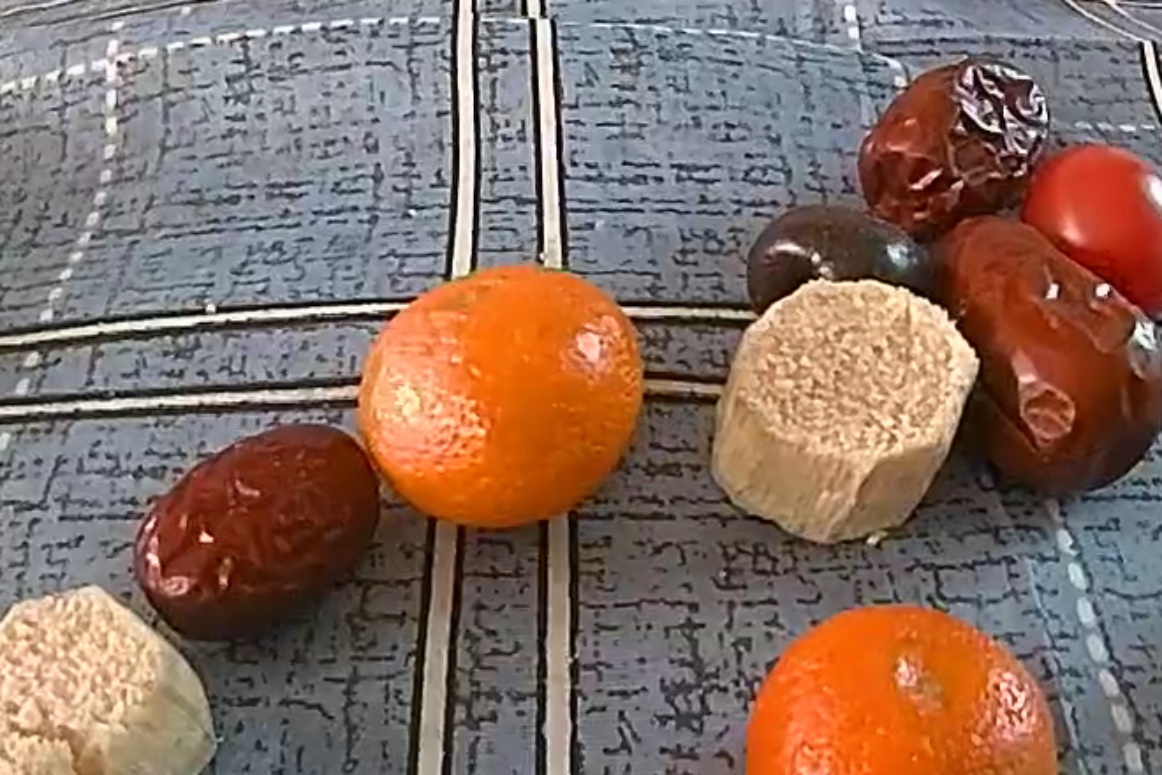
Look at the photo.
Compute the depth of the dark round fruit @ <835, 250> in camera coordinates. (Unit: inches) 6 inches
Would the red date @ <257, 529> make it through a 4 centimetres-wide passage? yes
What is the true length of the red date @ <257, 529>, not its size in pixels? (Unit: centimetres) 3 centimetres
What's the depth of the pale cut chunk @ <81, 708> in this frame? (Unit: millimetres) 107 millimetres
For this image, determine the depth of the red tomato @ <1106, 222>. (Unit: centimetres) 15 centimetres
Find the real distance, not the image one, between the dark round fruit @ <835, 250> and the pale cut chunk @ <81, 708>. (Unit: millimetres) 115 millimetres
